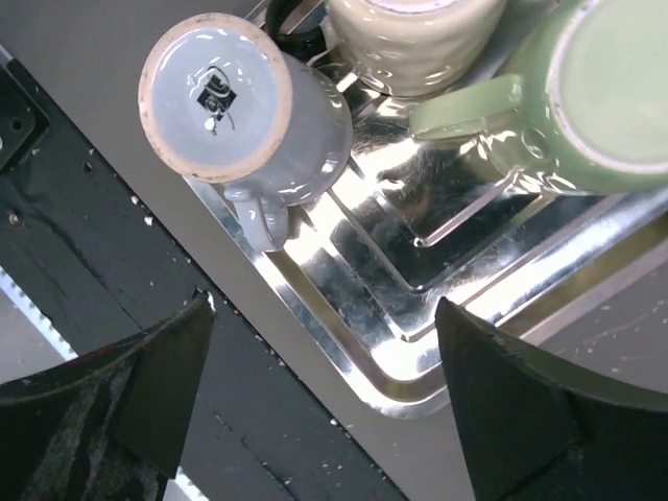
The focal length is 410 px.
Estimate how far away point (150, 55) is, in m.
0.16
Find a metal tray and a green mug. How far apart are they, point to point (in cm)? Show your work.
Metal tray: at (419, 224), depth ≈ 25.1 cm
Green mug: at (571, 117), depth ≈ 14.9 cm
Difference across the image ≈ 4.8 cm
Depth difference = 25.1 − 14.9 = 10.2 cm
Total distance = √(difference across the image² + depth difference²) = √(4.8² + 10.2²) = 11.3 cm
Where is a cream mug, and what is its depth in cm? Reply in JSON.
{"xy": [407, 47], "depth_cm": 17.1}
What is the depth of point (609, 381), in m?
0.08
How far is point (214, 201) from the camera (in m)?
0.26
